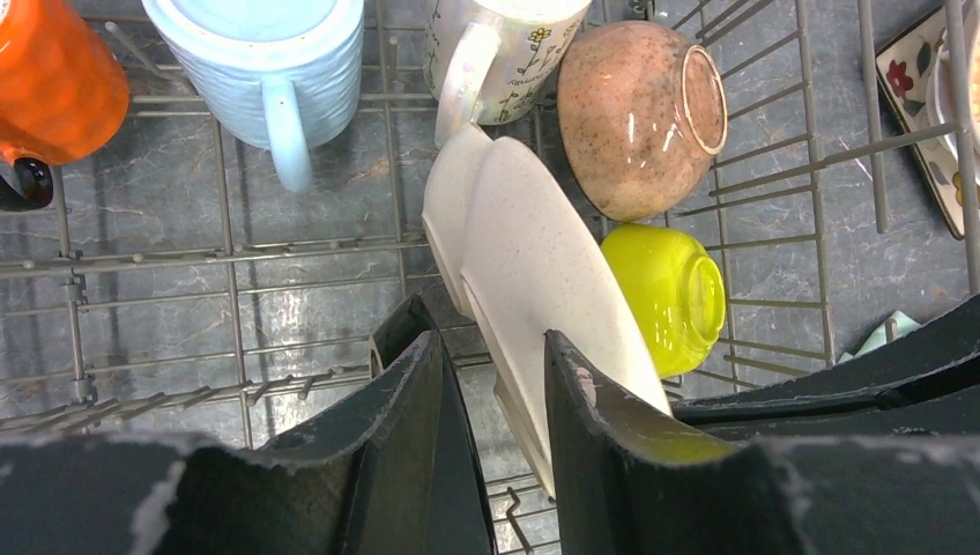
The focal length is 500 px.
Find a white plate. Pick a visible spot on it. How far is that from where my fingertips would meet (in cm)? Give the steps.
Where the fingertips would meet: at (491, 341), depth ≈ 14.9 cm
White plate: at (539, 282), depth ≈ 17.1 cm
Ahead = object depth - fingertip depth = 17.1 - 14.9 = 2.2 cm
Right of the fingertips ≈ 1.6 cm
Down from the fingertips ≈ -1.7 cm
Straight-line distance = √(ahead² + right² + down²) = √(2.2² + 1.6² + (-1.7)²) = 3.2 cm
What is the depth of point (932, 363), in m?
0.139
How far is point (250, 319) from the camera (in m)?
0.353
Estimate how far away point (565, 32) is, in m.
0.261
